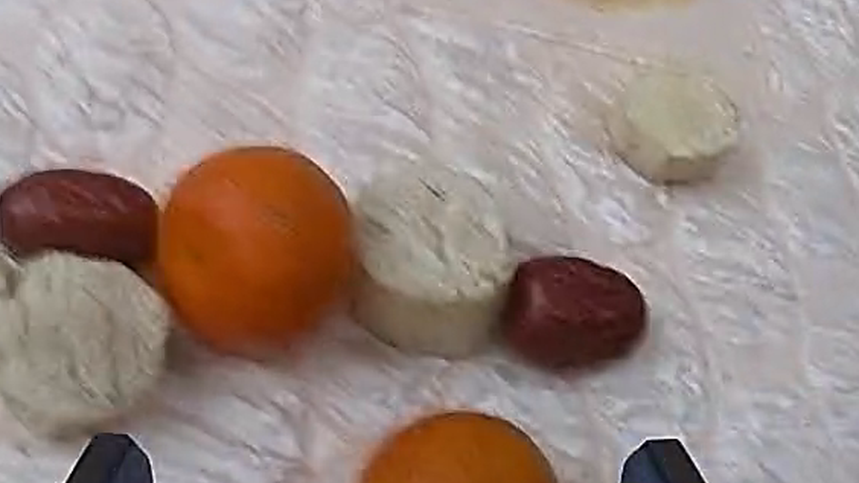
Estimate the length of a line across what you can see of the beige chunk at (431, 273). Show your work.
Real size ≈ 3.4 cm
Edge pixels: (429, 353), (435, 164)
Size in the image = √((435 − 429)² + (353 − 164)²) = 189 px
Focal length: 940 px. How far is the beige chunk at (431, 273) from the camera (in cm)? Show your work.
Depth = focal length × real size / size in the image = 940 × 3.4 / 189 = 16.9 cm
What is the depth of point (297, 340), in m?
0.153
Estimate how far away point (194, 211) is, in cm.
14.5
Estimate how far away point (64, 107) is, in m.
0.176
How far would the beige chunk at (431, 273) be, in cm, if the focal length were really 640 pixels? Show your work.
Depth = focal length × real size / size in the image = 640 × 3.4 / 189 = 11.5 cm
